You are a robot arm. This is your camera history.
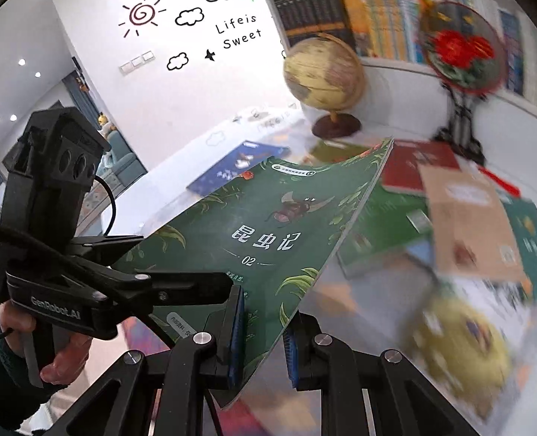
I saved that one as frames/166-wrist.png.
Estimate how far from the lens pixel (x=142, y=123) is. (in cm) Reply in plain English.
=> The depth is 131.3 cm.
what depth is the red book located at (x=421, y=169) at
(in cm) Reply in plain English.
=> About 33.8 cm.
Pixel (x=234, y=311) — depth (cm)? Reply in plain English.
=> 9.1 cm from the camera.
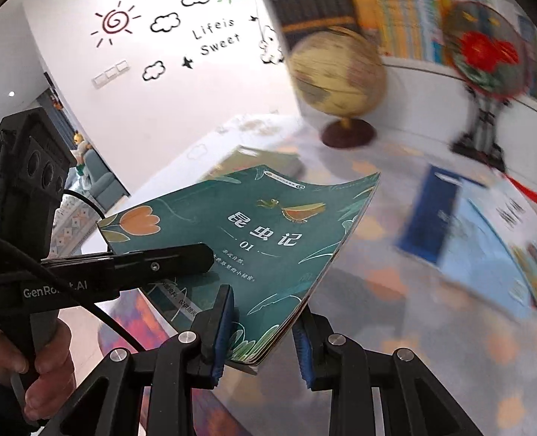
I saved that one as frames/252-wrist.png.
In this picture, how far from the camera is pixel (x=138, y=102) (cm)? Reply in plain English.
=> Approximately 118.1 cm.
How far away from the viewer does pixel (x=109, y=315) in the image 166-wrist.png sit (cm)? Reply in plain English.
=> 8.7 cm, roughly.
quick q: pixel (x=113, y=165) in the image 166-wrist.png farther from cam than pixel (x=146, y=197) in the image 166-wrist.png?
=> yes
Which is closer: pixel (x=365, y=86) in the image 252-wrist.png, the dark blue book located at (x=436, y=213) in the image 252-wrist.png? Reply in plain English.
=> It looks like the dark blue book located at (x=436, y=213) in the image 252-wrist.png is nearer.
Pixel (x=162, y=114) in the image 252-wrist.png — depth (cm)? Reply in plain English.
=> About 132.6 cm from the camera.
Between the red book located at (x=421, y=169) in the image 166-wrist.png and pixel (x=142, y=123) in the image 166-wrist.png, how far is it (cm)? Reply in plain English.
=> About 159.7 cm apart.
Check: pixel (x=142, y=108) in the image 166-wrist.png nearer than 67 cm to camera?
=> no
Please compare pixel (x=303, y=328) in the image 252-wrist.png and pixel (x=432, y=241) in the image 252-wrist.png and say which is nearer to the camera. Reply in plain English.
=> Pixel (x=303, y=328) in the image 252-wrist.png, it seems.
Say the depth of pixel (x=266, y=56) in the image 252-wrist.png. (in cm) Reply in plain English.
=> It's roughly 173.7 cm from the lens.
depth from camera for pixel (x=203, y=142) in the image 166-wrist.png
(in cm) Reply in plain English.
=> Estimated at 77.3 cm.
